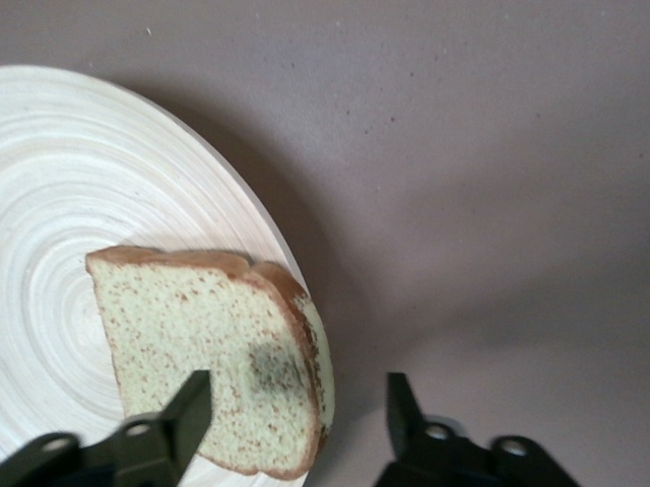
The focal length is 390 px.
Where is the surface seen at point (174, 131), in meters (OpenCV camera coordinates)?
(-0.070, -0.052, 0.178)

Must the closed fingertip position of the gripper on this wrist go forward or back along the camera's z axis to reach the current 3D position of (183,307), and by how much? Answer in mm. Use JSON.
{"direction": "forward", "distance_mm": 29}

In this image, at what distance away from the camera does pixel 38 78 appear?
0.628 feet

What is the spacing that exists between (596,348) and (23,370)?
0.35 meters

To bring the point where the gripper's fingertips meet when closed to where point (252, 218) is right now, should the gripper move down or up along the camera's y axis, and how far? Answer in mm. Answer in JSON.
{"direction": "up", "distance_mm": 72}

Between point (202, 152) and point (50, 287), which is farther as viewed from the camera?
point (50, 287)

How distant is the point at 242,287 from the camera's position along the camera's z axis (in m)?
0.17

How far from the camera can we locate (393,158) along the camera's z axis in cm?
19.4

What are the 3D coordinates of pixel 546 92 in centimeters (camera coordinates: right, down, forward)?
(9.6, -6.7, 17.0)

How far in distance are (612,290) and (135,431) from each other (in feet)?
0.66

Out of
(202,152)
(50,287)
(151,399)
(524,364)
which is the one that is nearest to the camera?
(202,152)

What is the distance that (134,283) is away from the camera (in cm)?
20.6

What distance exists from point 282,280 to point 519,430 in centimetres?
15.1

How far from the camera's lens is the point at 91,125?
0.652ft

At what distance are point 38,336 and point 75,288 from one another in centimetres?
5.1

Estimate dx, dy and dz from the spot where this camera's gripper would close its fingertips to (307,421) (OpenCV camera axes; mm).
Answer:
(2, 19, 10)

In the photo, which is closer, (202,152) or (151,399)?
(202,152)

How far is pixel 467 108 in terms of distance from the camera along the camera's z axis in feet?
0.59

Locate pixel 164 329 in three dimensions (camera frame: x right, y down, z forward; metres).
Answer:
(-0.085, 0.044, 0.204)

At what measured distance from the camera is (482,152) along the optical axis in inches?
7.18

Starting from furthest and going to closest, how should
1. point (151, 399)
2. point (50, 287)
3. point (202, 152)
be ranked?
1. point (50, 287)
2. point (151, 399)
3. point (202, 152)

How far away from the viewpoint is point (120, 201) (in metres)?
0.22

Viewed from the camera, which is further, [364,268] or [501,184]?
[364,268]

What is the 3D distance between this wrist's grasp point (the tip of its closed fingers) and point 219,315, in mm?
51

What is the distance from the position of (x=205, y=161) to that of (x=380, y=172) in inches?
3.31

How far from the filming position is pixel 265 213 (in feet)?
0.58

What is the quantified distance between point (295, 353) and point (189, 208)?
9.0 centimetres
